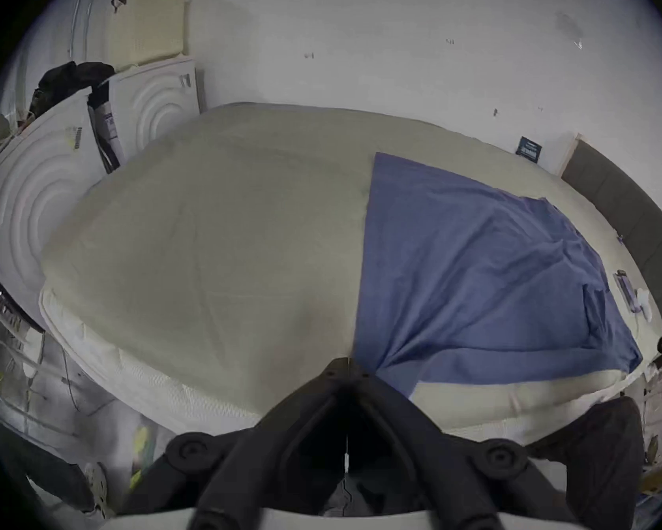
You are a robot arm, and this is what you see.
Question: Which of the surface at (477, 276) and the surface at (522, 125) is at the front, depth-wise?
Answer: The surface at (477, 276)

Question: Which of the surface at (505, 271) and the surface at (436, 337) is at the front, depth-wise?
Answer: The surface at (436, 337)

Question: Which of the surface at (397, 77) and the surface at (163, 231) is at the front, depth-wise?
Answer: The surface at (163, 231)

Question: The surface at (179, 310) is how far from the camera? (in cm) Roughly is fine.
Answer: Roughly 21cm

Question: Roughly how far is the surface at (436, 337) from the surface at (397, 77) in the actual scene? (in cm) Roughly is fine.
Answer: Roughly 113cm

